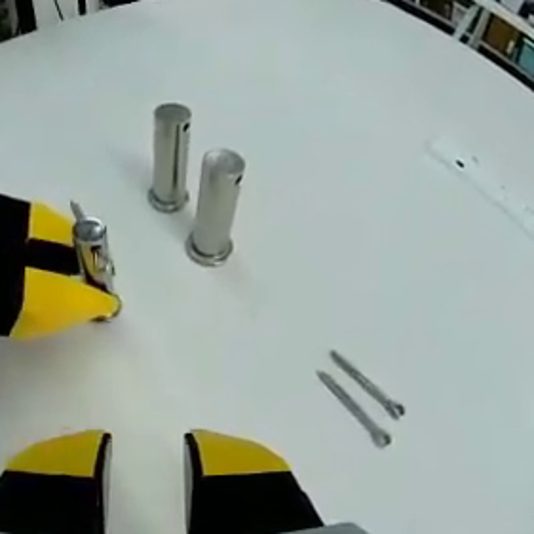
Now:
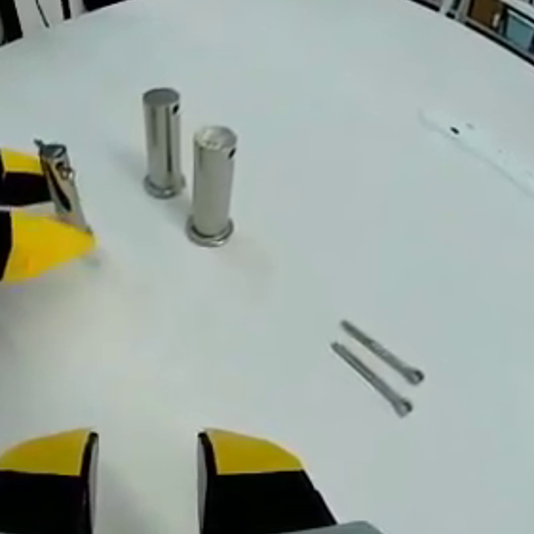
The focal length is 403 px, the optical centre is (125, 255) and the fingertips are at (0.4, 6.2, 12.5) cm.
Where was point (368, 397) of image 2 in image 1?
[350, 426]
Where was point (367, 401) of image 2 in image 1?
[348, 430]
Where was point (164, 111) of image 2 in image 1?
[174, 127]
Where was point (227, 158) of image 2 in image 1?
[233, 184]
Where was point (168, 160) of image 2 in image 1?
[174, 175]
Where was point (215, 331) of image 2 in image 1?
[207, 350]
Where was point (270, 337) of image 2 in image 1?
[260, 360]
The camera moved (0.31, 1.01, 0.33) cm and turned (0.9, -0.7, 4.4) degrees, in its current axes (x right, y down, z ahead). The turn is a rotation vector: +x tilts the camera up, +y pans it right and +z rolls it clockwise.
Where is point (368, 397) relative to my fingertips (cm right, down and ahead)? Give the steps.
Match in image 1: (350, 426)
Lens distortion: too large to triangulate
Estimated depth ~ 15.1 cm
Right of the camera ~ 11.1 cm
Down from the camera ~ 6.4 cm
Offset = (right, down, depth) - fingertips = (11.1, 6.4, 15.1) - (0.4, 6.2, 12.5) = (10.7, 0.2, 2.6) cm
Between the fingers? no
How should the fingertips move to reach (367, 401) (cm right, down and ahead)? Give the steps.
Match in image 1: (348, 430)
Lens distortion: too large to triangulate
Estimated depth ~ 15.0 cm
Right of the camera ~ 11.0 cm
Down from the camera ~ 6.6 cm
Offset = (right, down, depth) - fingertips = (11.0, 6.6, 15.0) - (0.4, 6.2, 12.5) = (10.6, 0.4, 2.5) cm
Between the fingers? no
